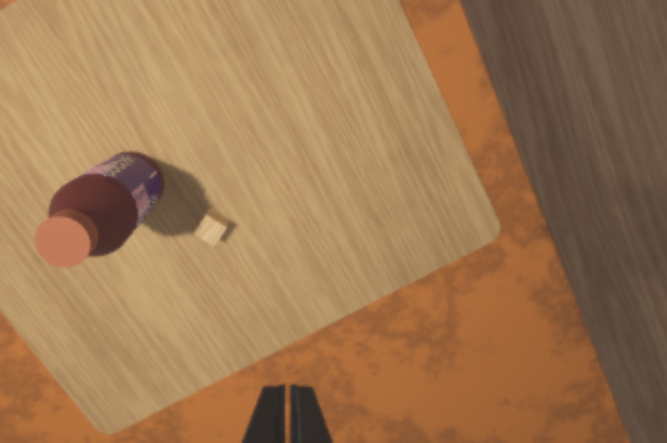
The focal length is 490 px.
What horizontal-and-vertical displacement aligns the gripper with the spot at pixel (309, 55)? right: 0.015 meters, up: 0.090 meters
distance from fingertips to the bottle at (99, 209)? approx. 0.214 meters
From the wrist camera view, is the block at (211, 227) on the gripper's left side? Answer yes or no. yes
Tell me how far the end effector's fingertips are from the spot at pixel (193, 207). approx. 0.316 meters
